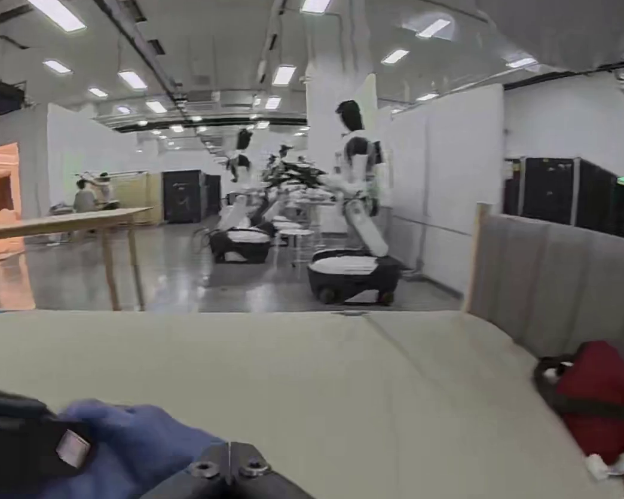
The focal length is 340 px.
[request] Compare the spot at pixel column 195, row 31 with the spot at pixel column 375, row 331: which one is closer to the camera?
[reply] the spot at pixel column 375, row 331
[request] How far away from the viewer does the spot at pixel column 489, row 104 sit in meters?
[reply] around 2.40 metres
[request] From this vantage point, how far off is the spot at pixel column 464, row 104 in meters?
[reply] around 2.68 metres
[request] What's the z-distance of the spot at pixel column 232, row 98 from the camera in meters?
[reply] around 8.02 metres
